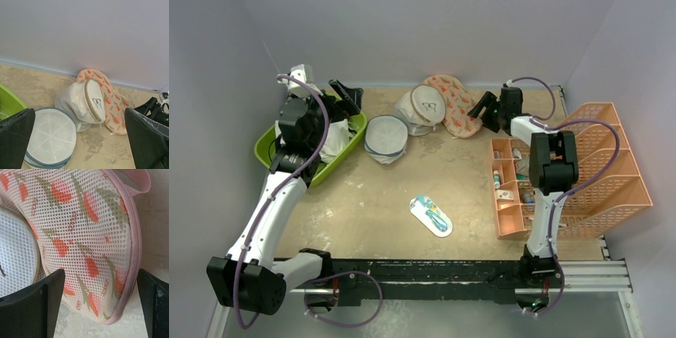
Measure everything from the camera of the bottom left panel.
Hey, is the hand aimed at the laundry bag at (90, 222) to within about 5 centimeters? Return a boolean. true
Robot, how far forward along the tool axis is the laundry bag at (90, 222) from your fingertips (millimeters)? ~29 millimeters
